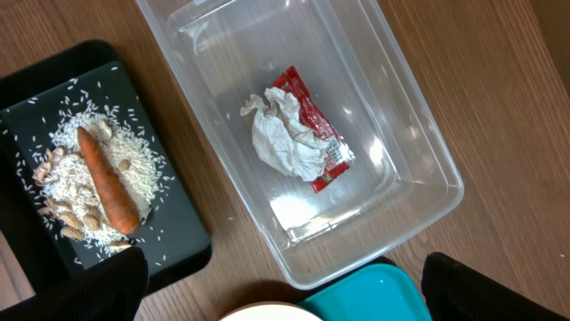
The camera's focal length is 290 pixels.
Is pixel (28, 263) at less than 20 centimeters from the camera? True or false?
False.
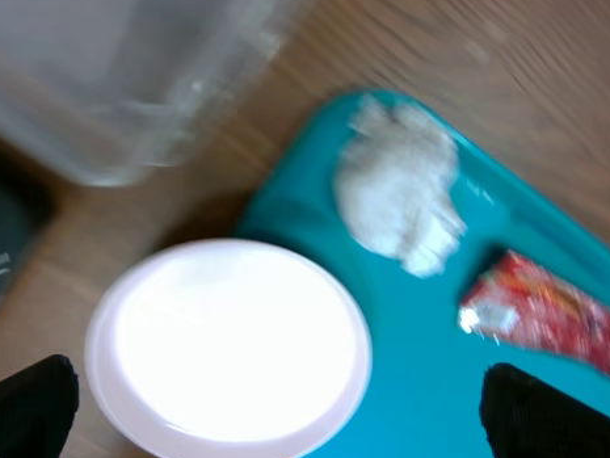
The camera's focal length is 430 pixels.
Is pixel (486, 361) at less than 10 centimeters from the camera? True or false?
False.
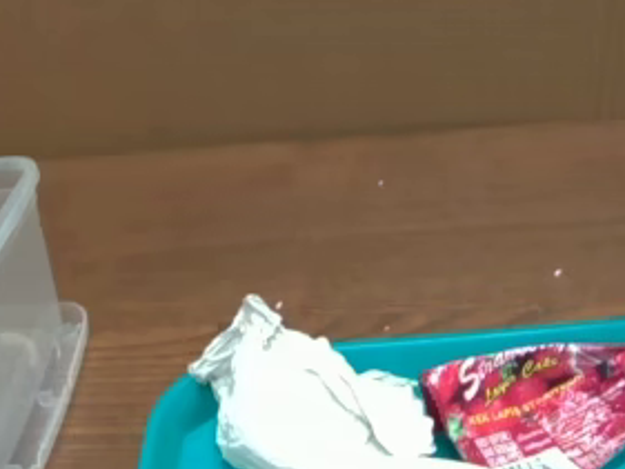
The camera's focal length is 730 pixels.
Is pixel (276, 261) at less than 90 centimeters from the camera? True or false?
True.
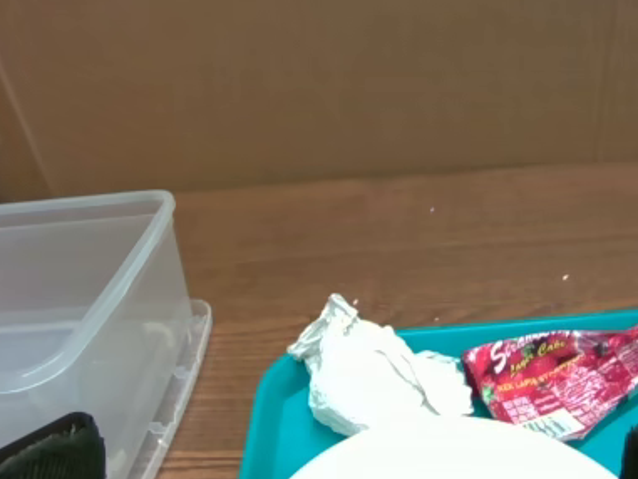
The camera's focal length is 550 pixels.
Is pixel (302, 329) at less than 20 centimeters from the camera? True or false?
False.
